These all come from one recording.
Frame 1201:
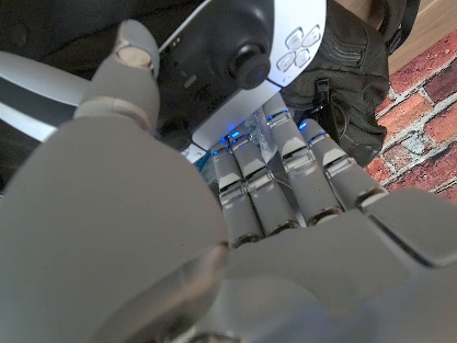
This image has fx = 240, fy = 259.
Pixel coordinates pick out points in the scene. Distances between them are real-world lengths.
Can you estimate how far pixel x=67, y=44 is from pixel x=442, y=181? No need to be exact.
approximately 69 centimetres
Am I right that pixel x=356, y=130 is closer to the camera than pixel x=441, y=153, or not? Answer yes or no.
yes
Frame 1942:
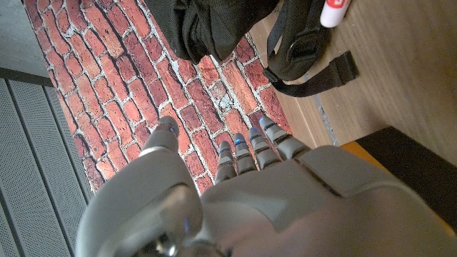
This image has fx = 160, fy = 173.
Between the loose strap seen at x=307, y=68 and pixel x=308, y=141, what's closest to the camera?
the loose strap seen at x=307, y=68
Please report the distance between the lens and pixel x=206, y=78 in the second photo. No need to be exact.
approximately 57 centimetres
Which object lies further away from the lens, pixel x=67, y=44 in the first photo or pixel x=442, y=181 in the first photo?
pixel x=442, y=181 in the first photo
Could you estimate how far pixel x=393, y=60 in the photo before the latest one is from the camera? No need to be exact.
approximately 50 centimetres
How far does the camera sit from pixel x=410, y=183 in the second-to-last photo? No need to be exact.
approximately 55 centimetres
